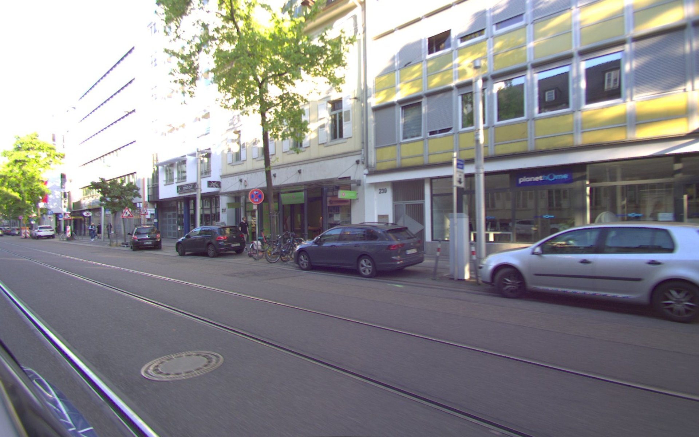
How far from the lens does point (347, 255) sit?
1054 centimetres

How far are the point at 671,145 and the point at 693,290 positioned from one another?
6212 mm

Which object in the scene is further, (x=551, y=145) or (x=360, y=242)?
(x=551, y=145)

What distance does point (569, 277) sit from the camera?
643cm

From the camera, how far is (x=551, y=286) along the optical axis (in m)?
6.62

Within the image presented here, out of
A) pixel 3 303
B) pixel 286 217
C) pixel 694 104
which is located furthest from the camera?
pixel 286 217

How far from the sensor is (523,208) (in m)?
17.8

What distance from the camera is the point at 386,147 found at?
1601 centimetres

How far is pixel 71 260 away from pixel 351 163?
44.4ft

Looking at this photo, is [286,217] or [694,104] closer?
[694,104]

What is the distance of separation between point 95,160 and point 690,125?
54871 millimetres

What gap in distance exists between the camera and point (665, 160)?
11.3m

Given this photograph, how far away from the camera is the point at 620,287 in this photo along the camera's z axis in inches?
233

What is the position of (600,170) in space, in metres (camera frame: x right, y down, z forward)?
(9.60, -1.69, 13.61)

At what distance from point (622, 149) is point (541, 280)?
6101 millimetres

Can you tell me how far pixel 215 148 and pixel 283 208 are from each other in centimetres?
766

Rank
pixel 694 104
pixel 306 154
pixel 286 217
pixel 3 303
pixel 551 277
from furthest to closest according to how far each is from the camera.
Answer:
pixel 286 217, pixel 306 154, pixel 694 104, pixel 3 303, pixel 551 277

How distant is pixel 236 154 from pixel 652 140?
21685 millimetres

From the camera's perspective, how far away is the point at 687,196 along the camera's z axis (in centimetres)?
958

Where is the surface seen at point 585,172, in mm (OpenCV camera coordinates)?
(7426, -1332, 11147)

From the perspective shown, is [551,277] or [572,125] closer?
[551,277]

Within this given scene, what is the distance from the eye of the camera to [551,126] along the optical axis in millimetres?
11658

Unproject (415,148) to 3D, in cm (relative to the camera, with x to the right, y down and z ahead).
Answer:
(295, -275, 1494)
